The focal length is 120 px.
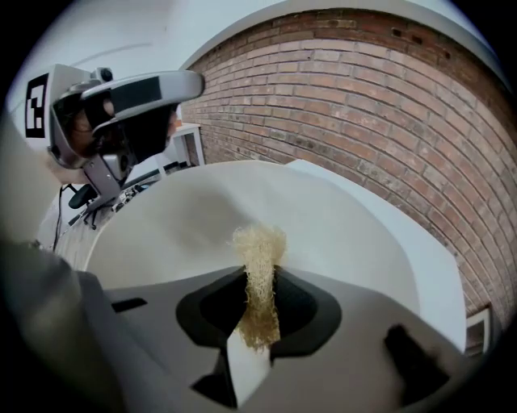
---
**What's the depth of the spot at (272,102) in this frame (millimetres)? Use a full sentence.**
The spot at (272,102) is at a depth of 553 mm.

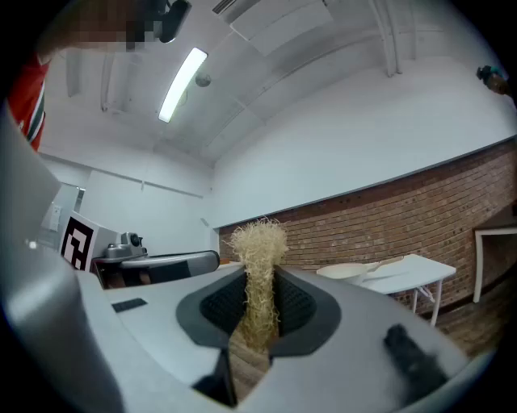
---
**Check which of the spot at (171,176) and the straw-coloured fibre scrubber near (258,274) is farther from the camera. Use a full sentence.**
Given the spot at (171,176) and the straw-coloured fibre scrubber near (258,274), the farther one from the lens is the spot at (171,176).

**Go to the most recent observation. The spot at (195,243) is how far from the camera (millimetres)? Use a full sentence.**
The spot at (195,243) appears at a camera distance of 2306 mm.

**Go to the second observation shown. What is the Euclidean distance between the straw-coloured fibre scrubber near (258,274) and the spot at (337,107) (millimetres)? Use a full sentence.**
Measured in 3D, the distance from the straw-coloured fibre scrubber near (258,274) to the spot at (337,107) is 2067 mm.

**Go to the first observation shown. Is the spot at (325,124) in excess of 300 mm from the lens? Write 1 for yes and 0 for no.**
1

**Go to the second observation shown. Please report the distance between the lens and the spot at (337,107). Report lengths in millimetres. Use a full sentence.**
Seen from the camera, the spot at (337,107) lies at a depth of 1210 mm.

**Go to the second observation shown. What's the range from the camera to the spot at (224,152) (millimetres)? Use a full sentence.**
The estimated depth of the spot at (224,152) from the camera is 2868 mm.

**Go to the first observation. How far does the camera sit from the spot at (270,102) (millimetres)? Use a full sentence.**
The camera depth at the spot at (270,102) is 553 mm.

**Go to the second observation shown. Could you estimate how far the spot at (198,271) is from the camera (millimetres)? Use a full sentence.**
The distance from the camera to the spot at (198,271) comes out to 113 mm.

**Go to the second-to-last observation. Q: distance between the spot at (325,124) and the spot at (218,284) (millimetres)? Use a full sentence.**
Between the spot at (325,124) and the spot at (218,284), the distance is 638 mm.

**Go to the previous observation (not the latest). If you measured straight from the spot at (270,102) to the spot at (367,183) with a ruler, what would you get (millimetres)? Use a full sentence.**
A string stretched from the spot at (270,102) to the spot at (367,183) would measure 643 mm.

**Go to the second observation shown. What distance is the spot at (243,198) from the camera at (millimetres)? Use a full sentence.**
The spot at (243,198) is at a depth of 2062 mm.

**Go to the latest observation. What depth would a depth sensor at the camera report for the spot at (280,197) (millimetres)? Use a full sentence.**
The distance from the camera to the spot at (280,197) comes out to 1579 mm.

